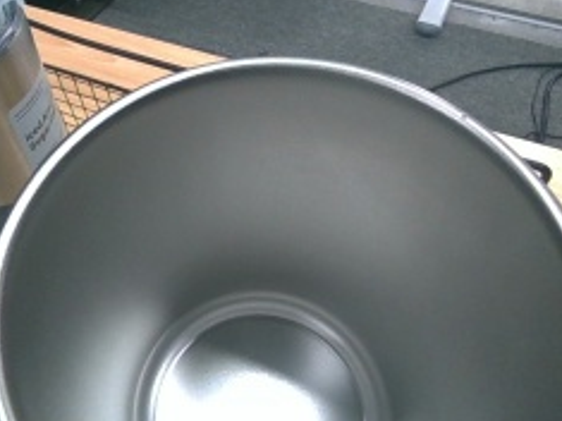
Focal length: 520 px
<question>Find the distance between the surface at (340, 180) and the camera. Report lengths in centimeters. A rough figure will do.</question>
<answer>Maybe 9 cm.</answer>
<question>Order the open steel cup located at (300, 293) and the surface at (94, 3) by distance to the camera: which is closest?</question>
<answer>The open steel cup located at (300, 293), by the look of it.</answer>
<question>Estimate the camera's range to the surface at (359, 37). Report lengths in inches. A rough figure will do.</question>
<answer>Somewhere near 59 in.</answer>
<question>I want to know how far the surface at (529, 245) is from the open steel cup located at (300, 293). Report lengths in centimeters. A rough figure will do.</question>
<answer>I'd say 5 cm.</answer>
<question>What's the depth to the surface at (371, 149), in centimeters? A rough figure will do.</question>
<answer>Depth: 9 cm.</answer>
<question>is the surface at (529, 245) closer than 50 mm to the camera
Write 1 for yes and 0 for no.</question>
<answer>0</answer>
